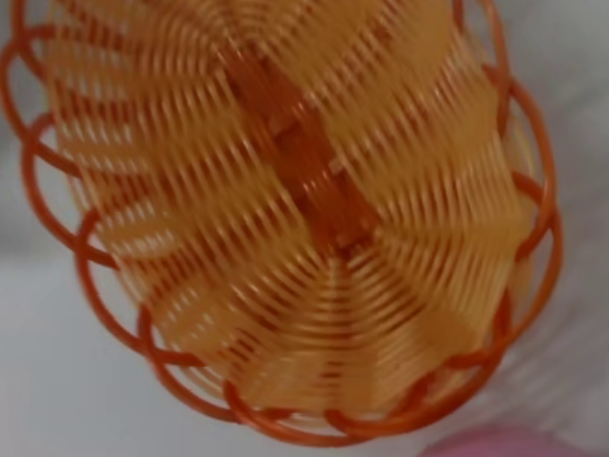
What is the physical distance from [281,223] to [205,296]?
0.03 metres

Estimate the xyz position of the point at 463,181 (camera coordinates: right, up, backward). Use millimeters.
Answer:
(42, 12, -235)

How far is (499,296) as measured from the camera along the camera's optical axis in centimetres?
21.6

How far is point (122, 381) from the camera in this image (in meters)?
0.26

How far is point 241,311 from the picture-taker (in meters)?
0.24

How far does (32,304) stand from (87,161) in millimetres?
55

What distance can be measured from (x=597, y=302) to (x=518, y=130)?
0.169 feet

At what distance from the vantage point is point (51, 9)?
0.875ft

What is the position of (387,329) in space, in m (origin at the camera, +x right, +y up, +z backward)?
(0.021, -0.026, -0.231)

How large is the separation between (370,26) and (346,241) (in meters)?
0.06

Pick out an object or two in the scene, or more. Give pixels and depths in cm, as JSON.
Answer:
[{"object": "basket", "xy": [287, 140], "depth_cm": 25.6}]

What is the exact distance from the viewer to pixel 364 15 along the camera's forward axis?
255 mm

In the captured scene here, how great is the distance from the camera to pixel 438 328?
0.22m

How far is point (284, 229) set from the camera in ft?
0.82

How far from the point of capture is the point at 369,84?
252mm
